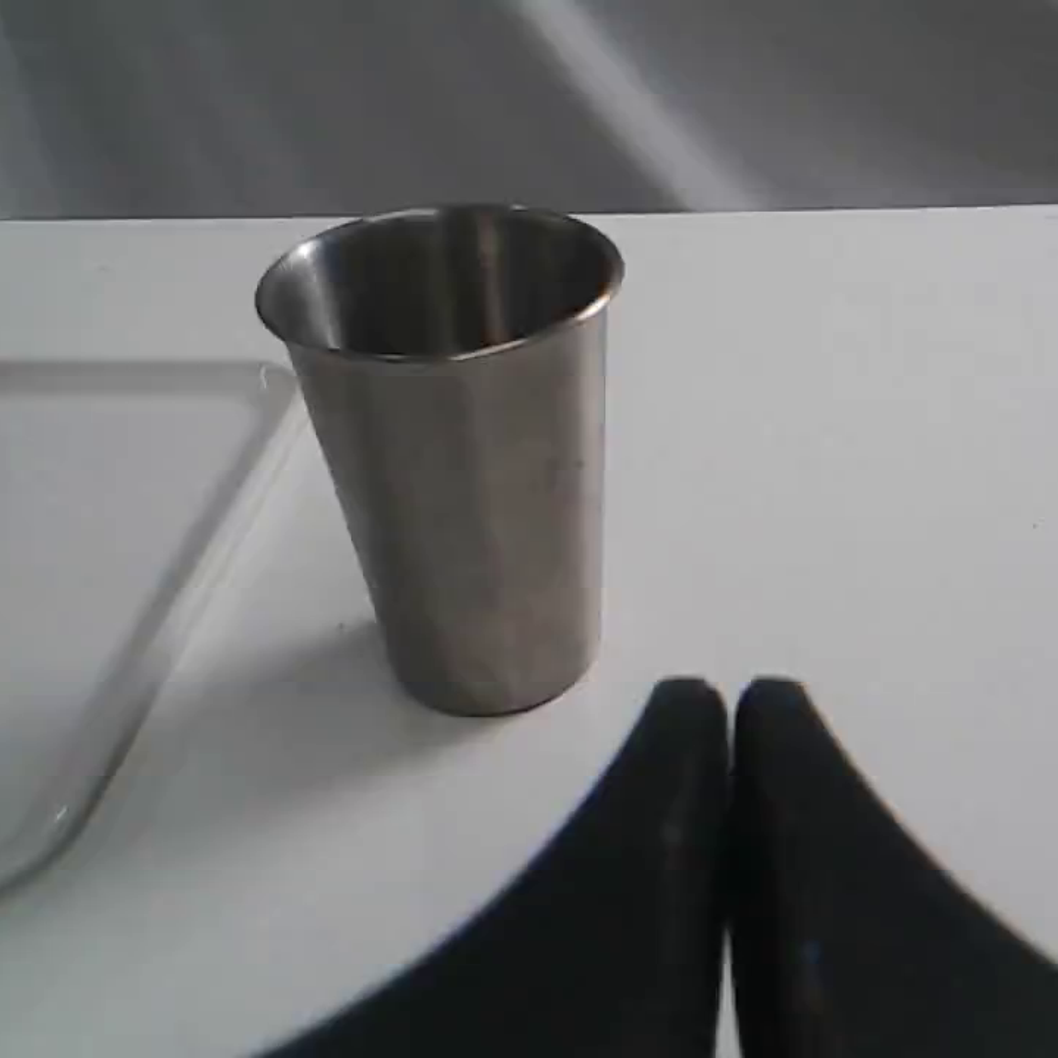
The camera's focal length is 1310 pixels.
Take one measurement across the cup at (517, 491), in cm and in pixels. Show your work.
Actual size ≈ 13.5 cm
Opposite edges: (411, 211), (585, 671)
Size in the image = √((585 - 411)² + (671 - 211)²) = 492 px
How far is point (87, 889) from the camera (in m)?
0.315
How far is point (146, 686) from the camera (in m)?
0.374
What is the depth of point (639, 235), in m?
0.658
